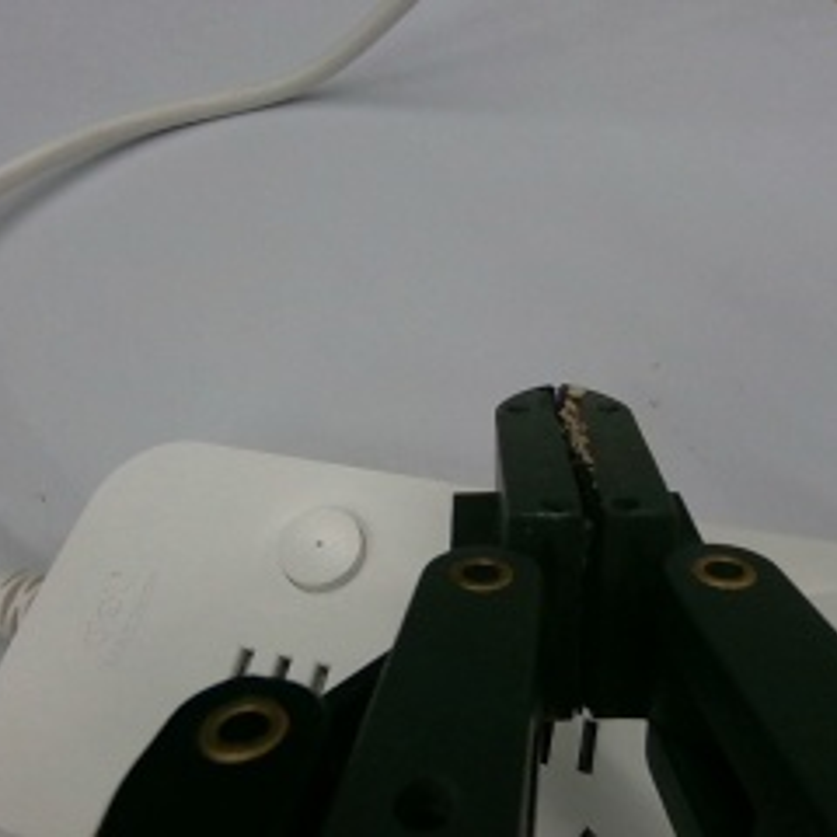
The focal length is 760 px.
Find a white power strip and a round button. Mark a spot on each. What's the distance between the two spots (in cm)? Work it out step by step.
White power strip: at (242, 563), depth ≈ 12.8 cm
Round button: at (326, 531), depth ≈ 12.9 cm
Gap across the image ≈ 1.5 cm
Depth gap = 12.9 − 12.8 = 0.1 cm
Distance = √(gap across the image² + depth gap²) = √(1.5² + 0.1²) = 1.5 cm
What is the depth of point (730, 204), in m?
0.214
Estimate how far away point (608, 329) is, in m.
0.191
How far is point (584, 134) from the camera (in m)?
0.236
